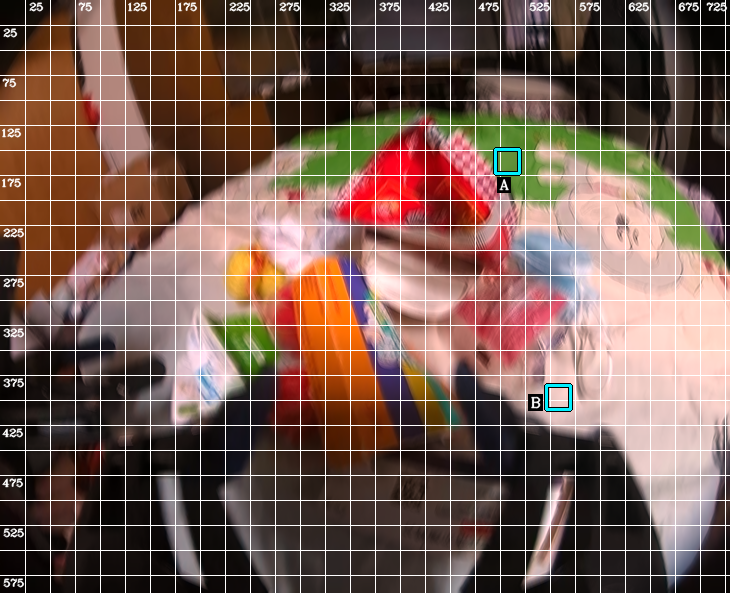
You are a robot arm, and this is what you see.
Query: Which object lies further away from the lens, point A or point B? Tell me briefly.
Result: Point A is more distant.
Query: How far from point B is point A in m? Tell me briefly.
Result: 0.320 m
